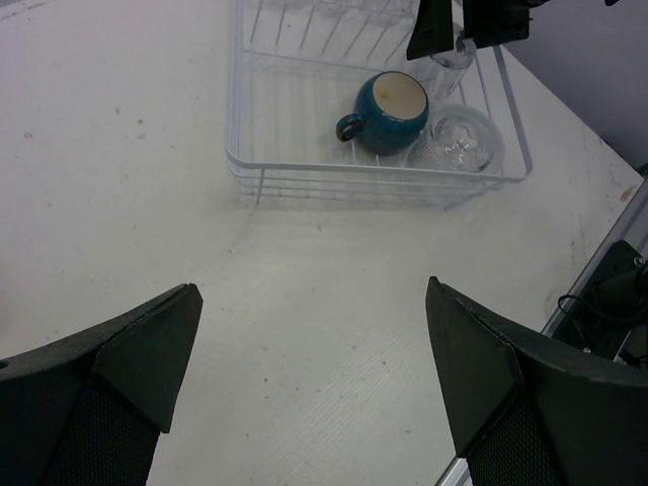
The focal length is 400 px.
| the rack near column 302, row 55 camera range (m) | 0.523 |
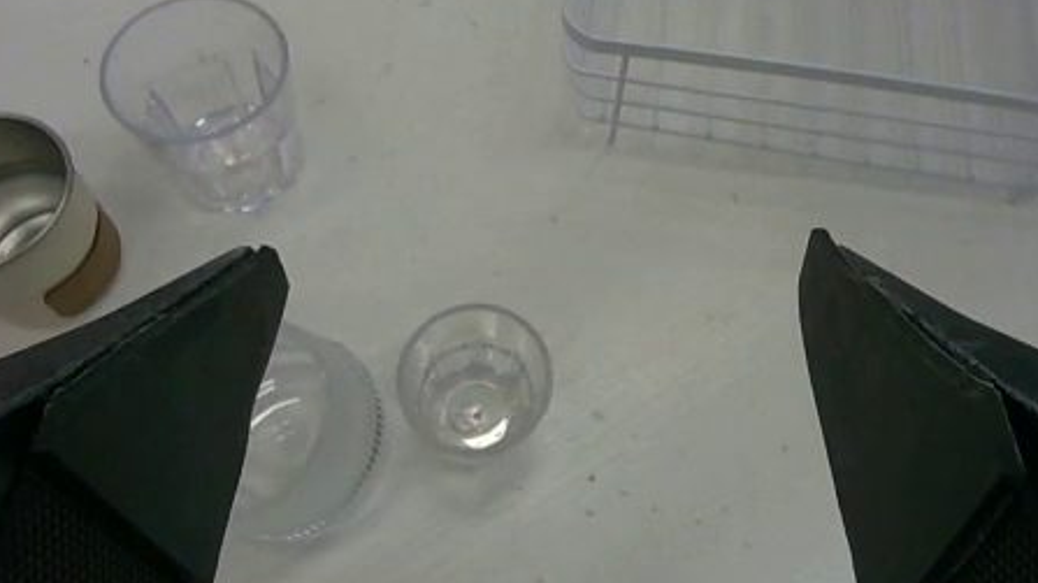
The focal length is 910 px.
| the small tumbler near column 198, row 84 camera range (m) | 0.466 |
